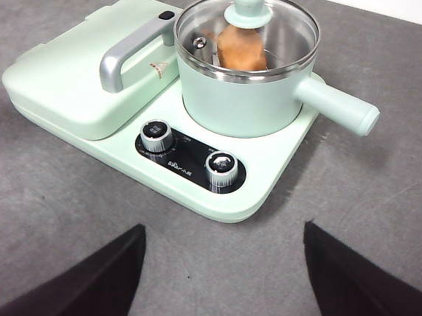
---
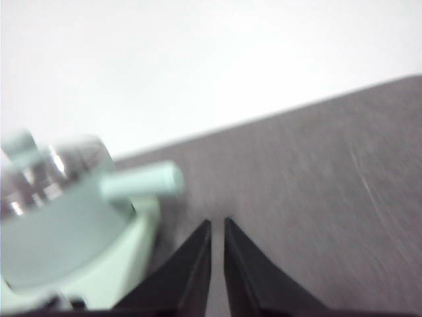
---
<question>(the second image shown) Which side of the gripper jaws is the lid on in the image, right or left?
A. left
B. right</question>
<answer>A</answer>
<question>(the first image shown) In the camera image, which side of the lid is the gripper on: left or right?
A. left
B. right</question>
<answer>A</answer>
